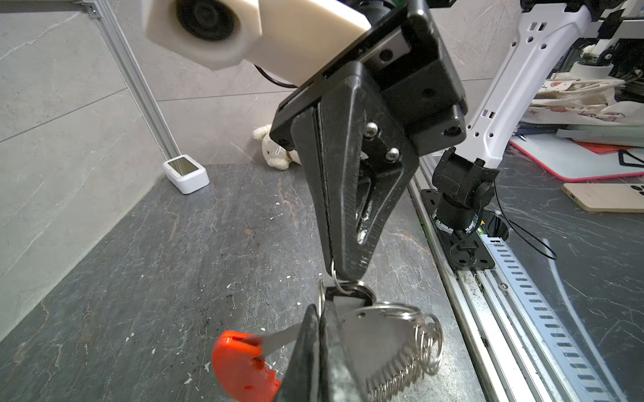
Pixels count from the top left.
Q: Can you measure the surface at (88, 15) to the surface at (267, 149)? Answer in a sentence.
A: A straight line from the surface at (88, 15) to the surface at (267, 149) would be 48.5 centimetres long.
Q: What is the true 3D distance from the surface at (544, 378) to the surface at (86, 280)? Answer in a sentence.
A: The segment joining the surface at (544, 378) and the surface at (86, 280) has a length of 73.2 centimetres.
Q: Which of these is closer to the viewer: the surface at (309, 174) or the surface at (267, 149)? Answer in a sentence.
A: Of the surface at (309, 174) and the surface at (267, 149), the camera is closer to the surface at (309, 174).
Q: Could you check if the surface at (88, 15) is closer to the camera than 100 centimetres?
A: yes
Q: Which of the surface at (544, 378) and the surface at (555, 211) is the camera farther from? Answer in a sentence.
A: Between the surface at (555, 211) and the surface at (544, 378), the one that lies farther from the camera is the surface at (555, 211).
